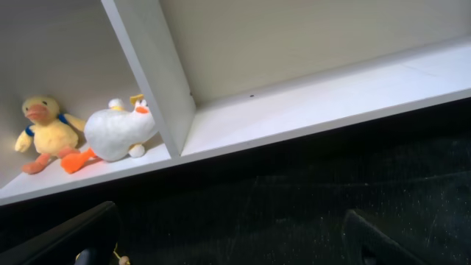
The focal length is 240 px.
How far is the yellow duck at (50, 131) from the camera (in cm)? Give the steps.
Real size ≈ 11.9 cm
Opposite edges: (43, 169), (56, 101)
Size in the image = sqrt((56 - 43)^2 + (169 - 101)^2) = 69 px
Distance = focal length * real size / size in the image = 240 * 11.9 / 69 = 41.4 cm
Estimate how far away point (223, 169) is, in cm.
42.5
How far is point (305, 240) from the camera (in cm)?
26.7
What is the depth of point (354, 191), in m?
0.309
